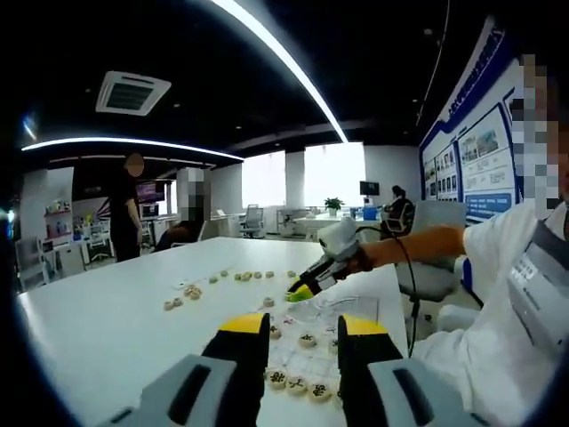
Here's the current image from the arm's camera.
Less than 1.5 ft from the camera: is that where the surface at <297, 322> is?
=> Yep
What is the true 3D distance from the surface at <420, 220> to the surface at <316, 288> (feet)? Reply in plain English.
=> From the surface at <420, 220> to the surface at <316, 288> it is 4.3 ft.
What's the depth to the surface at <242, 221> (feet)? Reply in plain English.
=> Measured from the camera, the surface at <242, 221> is 14.8 ft away.
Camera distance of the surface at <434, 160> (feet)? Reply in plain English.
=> The surface at <434, 160> lies at roughly 9.4 ft from the camera.
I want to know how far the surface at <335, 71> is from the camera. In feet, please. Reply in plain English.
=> Relative to the camera, the surface at <335, 71> sits at a depth of 6.4 ft.
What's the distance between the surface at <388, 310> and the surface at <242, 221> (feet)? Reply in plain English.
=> Going straight from the surface at <388, 310> to the surface at <242, 221> covers 14.7 ft.
